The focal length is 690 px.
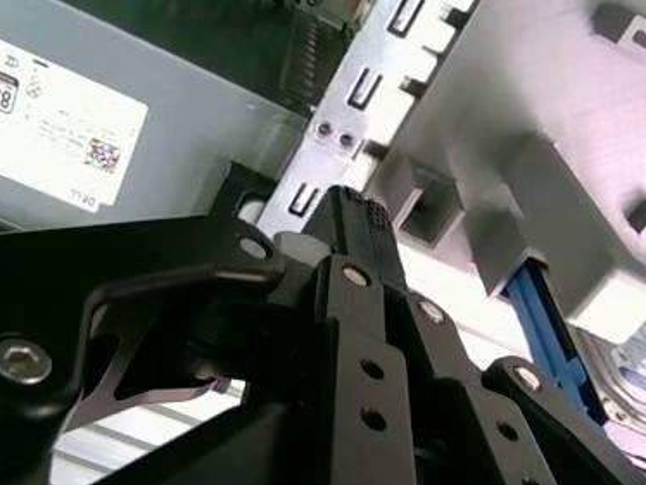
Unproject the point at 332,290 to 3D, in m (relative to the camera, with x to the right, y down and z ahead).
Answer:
(0.001, 0.008, 0.112)

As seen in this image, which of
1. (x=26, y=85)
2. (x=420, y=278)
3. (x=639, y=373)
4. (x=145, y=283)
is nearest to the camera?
(x=145, y=283)

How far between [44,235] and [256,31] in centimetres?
18.9

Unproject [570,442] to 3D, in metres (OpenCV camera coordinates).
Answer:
(0.039, 0.031, 0.106)

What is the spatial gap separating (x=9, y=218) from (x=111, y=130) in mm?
49

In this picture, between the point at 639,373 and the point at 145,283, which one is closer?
the point at 145,283

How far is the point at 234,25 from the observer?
258mm

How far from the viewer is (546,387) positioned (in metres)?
0.120

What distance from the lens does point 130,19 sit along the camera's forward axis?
8.09 inches

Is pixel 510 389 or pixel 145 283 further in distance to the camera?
pixel 510 389

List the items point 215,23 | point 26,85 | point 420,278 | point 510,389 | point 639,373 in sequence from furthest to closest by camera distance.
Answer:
point 420,278
point 639,373
point 215,23
point 26,85
point 510,389

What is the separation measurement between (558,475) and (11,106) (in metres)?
0.183

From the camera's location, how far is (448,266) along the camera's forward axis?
0.419 meters

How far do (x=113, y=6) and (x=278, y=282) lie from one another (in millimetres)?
133

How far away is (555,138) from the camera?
1.223ft

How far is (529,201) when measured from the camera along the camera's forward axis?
34.6cm

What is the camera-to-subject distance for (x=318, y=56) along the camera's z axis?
0.273m

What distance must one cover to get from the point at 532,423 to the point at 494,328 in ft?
1.121

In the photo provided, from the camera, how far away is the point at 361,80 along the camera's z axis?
18.7 cm

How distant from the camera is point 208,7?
260mm

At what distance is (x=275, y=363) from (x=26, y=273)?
4.3 centimetres

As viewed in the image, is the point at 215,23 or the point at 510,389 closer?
the point at 510,389

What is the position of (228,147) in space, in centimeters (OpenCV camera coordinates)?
(-2.9, -2.9, 21.2)
